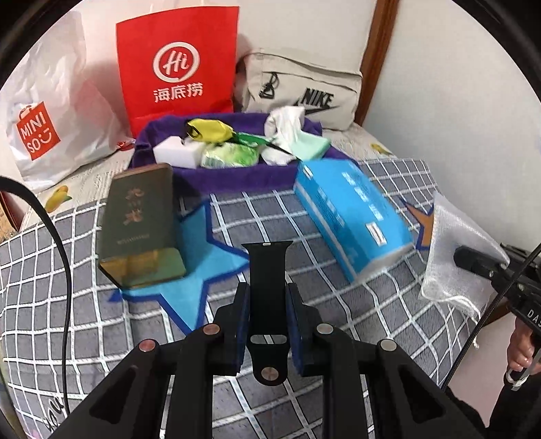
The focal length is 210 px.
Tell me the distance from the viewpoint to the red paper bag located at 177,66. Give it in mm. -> 286 mm.
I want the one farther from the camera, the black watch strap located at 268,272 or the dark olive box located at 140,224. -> The dark olive box.
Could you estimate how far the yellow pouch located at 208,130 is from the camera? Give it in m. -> 0.277 m.
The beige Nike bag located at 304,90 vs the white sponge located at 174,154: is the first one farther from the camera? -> Yes.
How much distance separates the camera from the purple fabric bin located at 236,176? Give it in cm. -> 26.9 cm.
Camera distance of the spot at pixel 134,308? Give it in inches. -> 6.5 in.
